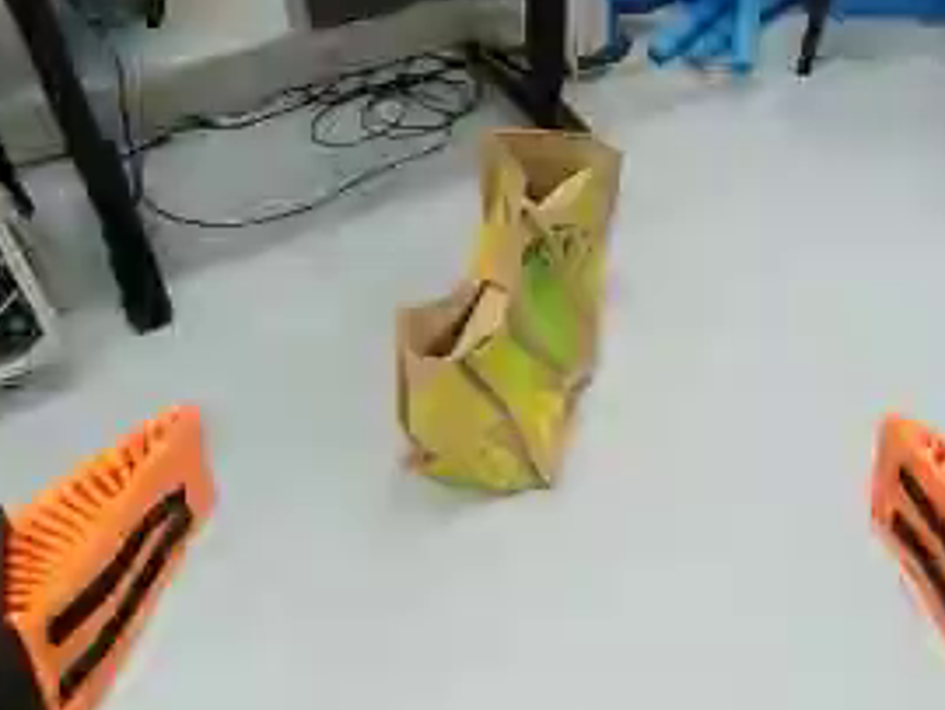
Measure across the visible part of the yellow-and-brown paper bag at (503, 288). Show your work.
Actual size ≈ 51.4 cm
Endpoints: (481, 487), (522, 129)
Size in pixels = √((522 − 481)² + (487 − 129)²) = 360 px
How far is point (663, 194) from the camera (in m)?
1.654
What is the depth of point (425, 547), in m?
1.071
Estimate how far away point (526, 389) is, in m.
1.085
